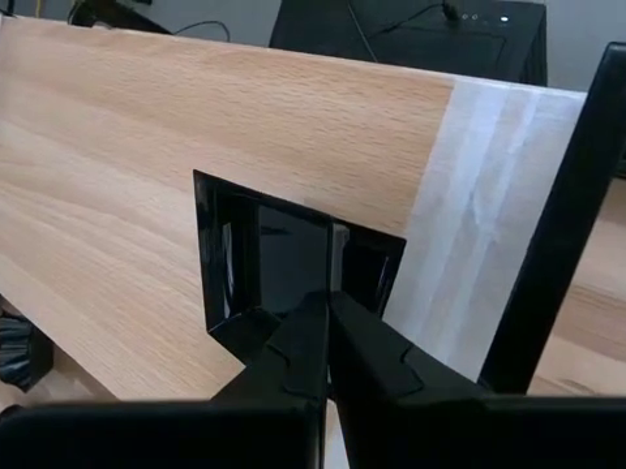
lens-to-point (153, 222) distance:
22.0 centimeters
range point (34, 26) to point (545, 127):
33.6 centimeters
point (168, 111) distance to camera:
21.9 centimeters
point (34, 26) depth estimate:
29.1 centimeters
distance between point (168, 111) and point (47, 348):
44.4 centimeters
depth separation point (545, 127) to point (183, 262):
7.3 centimeters
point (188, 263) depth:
20.6 centimeters
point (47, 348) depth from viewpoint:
51.1 centimeters
